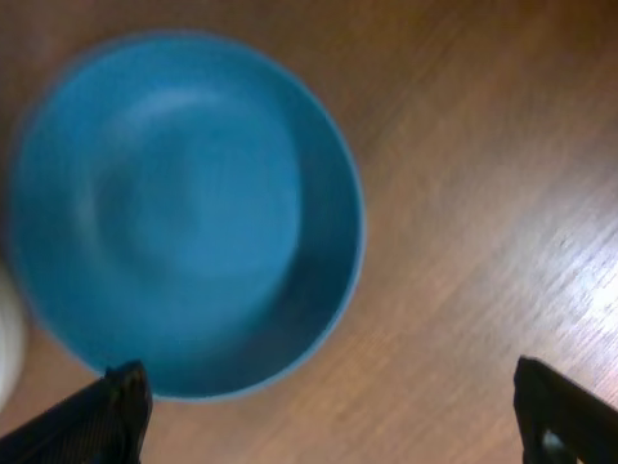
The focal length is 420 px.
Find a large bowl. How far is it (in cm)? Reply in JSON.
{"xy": [184, 236], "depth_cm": 27.1}
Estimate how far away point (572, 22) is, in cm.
24.0
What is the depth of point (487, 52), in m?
0.246
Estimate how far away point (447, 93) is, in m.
0.250
